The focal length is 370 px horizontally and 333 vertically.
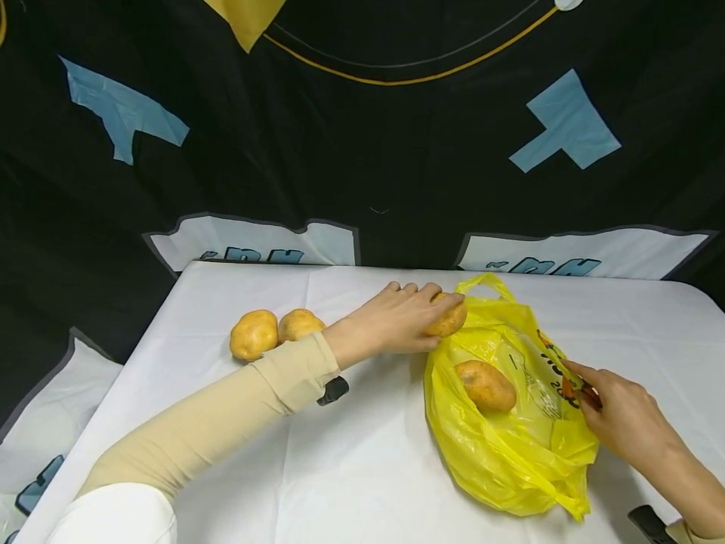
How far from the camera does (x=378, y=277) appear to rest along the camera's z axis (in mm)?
707

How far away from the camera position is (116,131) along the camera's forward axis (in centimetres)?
45.1

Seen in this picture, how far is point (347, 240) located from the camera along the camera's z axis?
68.4 centimetres

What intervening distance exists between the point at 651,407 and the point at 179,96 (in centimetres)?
65.9

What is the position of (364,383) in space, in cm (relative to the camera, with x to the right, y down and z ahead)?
(0.3, 18.1, 53.5)

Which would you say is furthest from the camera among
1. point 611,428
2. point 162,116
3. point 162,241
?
point 162,241

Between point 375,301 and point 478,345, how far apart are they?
25.9 cm

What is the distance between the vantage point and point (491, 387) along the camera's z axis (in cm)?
47.1

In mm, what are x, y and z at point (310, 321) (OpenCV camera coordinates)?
(-77, 82, 543)

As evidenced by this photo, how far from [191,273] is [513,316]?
1.883 feet

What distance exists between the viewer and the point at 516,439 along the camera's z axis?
0.375 metres

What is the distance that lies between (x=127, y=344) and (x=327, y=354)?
379 mm

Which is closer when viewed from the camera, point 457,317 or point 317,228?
point 457,317

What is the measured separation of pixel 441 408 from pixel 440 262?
32.8 cm

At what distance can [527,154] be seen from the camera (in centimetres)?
48.5

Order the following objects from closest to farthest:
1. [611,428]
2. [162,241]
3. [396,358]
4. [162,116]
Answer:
[611,428] < [162,116] < [396,358] < [162,241]

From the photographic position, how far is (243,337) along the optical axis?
0.525 meters

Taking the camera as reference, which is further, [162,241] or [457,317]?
[162,241]

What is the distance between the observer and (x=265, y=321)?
0.549 metres

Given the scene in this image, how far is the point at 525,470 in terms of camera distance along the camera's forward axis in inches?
14.33

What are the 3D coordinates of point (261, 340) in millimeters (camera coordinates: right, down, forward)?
(-145, 110, 528)

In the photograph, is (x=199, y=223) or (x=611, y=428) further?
(x=199, y=223)

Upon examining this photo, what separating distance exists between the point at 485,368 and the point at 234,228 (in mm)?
481
